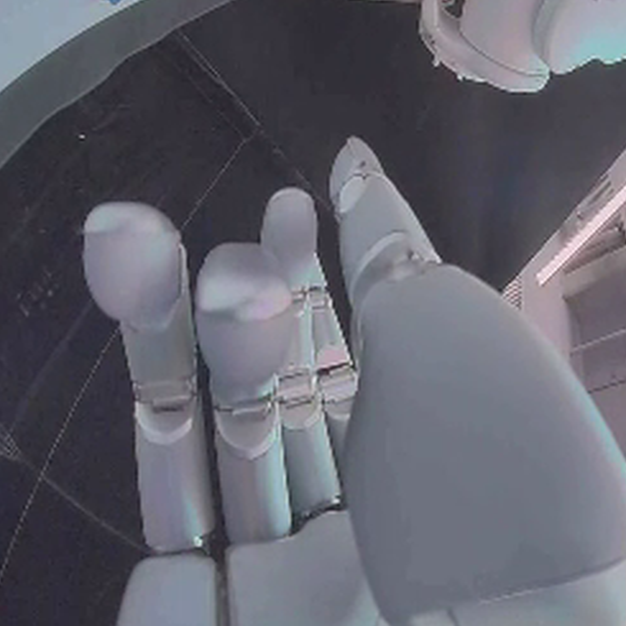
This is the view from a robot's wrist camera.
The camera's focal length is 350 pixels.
Estimate how far the spot at x=502, y=100 lies from the spot at x=256, y=116 in the physical scene. Give it in inches. Answer: 30.2 inches
What distance is the spot at x=256, y=116 from the camera at in inches? Answer: 36.1 inches
The spot at x=601, y=267 vs the spot at x=622, y=399: is the first one farther from the camera? Reply YES or NO. Answer: YES
I need the depth offset of the spot at x=484, y=162 relative to the spot at x=292, y=54, please. Give it in inches. Answer: 7.7 inches
In terms of distance to the camera, which is greater: the spot at x=164, y=146 or the spot at x=502, y=100? Answer: The spot at x=502, y=100
Estimate, in the real 3D scene, the distance from the spot at x=484, y=162 to the spot at x=292, y=54. Give it in inches. Answer: 27.4 inches
Tell me the distance between the spot at x=601, y=267 and the spot at x=164, y=146. Give it in inches. Answer: 134.1 inches
